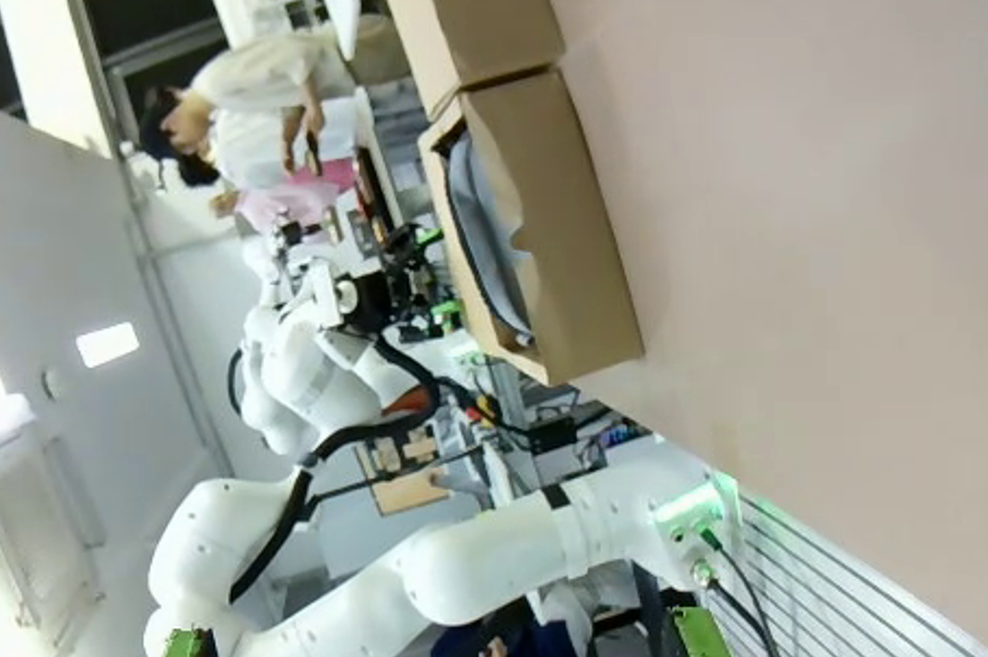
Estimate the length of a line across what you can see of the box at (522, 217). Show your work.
Real size: about 23.6 cm
Edges: (487, 89), (567, 381)
Size in pixels = sqrt((567 - 487)^2 + (381 - 89)^2) = 303 px
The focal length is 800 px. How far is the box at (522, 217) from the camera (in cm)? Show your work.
Distance from the camera = focal length * real size / size in pixels = 800 * 23.6 / 303 = 62.3 cm
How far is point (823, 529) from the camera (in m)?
0.408
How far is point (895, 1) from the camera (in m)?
0.208
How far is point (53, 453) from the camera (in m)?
3.263
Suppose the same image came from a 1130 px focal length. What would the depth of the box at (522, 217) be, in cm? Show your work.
Distance from the camera = focal length * real size / size in pixels = 1130 * 23.6 / 303 = 88.0 cm
